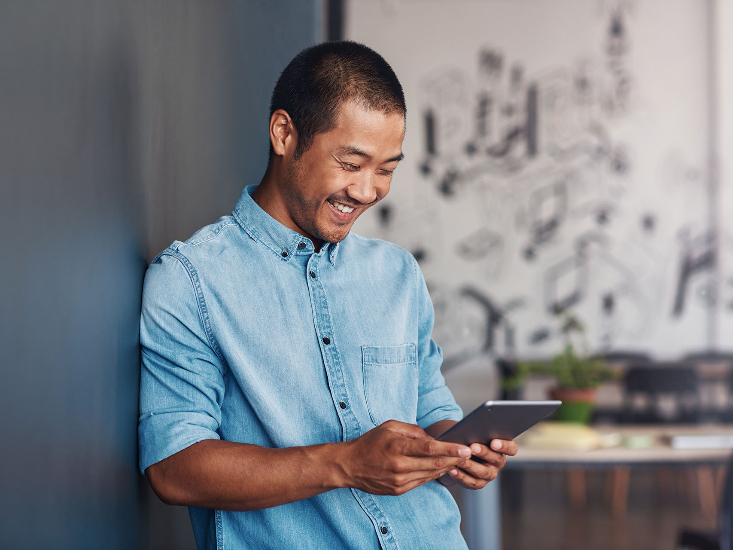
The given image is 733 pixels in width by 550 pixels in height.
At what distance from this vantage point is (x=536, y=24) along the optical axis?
622cm

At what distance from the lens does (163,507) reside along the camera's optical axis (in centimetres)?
131

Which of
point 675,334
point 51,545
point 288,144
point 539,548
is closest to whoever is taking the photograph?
point 51,545

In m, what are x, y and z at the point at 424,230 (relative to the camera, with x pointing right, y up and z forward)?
(0.54, 0.41, 6.29)

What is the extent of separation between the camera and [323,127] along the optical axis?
3.83ft

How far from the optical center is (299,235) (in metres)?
1.24

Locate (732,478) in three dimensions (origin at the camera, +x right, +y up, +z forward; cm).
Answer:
(127, -71, 232)

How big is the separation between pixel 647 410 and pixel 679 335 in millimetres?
904

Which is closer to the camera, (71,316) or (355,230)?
(71,316)

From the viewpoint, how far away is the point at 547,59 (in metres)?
6.22

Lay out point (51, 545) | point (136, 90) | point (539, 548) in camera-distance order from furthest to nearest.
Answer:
point (539, 548) → point (136, 90) → point (51, 545)

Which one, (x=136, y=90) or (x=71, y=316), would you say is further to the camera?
(x=136, y=90)

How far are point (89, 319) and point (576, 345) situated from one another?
18.1 ft

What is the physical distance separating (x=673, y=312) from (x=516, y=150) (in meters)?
2.03

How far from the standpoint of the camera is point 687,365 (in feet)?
17.2

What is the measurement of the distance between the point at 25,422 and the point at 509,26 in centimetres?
633

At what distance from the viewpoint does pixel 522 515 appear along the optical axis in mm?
4532

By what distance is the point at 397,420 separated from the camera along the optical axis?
43.1 inches

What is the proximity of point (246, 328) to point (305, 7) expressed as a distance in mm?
1470

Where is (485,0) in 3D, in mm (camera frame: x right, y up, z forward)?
(1099, 2542, 6246)

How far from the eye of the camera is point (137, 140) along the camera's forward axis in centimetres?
103

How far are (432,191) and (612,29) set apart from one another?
87.5 inches

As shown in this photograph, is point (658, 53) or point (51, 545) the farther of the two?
point (658, 53)
